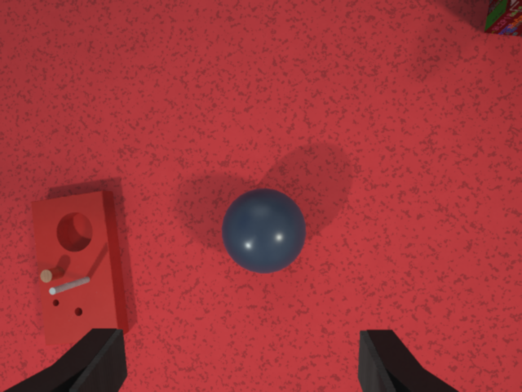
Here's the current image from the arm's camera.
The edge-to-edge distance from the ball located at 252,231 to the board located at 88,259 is 9.4cm.
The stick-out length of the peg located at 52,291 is 3.5cm.
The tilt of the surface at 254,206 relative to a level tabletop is 36 degrees.
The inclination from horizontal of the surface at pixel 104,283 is 0 degrees.
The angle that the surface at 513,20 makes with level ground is 90 degrees.
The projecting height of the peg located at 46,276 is 1.3cm.
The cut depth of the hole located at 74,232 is 1.2cm.
